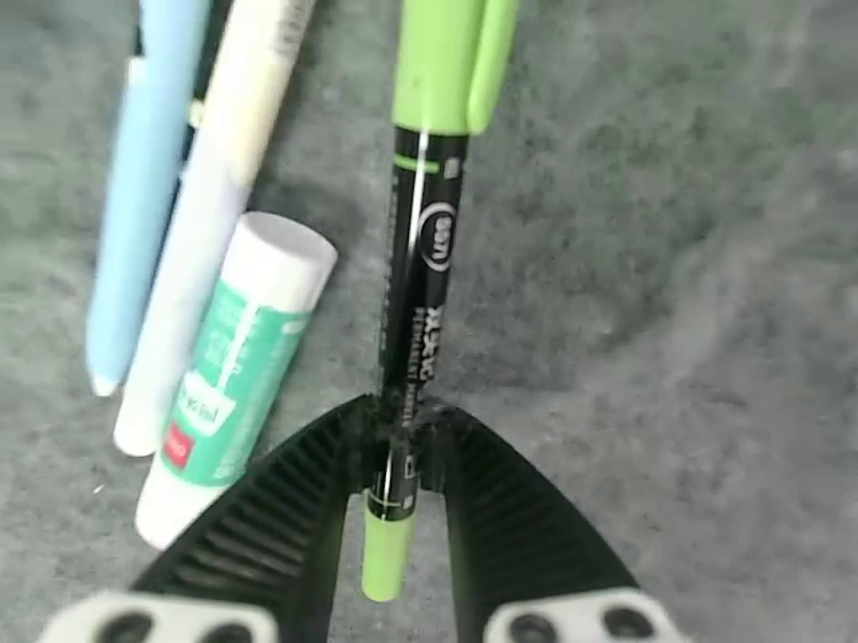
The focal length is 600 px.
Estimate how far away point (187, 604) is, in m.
0.073
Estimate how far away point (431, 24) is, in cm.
8.3
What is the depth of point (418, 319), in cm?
10.5
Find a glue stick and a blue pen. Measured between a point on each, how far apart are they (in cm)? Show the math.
Glue stick: pixel (278, 264), depth: about 11.3 cm
Blue pen: pixel (170, 34), depth: about 10.2 cm
Gap across the image: about 4.1 cm
Depth gap = 11.3 - 10.2 = 1.1 cm
Straight-line distance = sqrt(gap across the image^2 + depth gap^2) = sqrt(4.1^2 + 1.1^2) = 4.2 cm
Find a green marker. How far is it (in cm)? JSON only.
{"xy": [453, 40], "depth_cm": 8.3}
